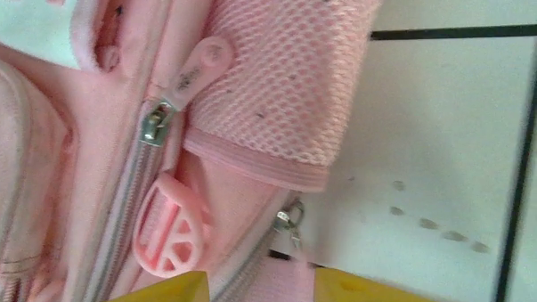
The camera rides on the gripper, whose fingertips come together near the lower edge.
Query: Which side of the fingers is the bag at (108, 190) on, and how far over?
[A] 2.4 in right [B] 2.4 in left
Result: [B] 2.4 in left
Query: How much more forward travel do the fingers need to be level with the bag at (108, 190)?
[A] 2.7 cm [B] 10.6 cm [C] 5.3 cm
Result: [C] 5.3 cm
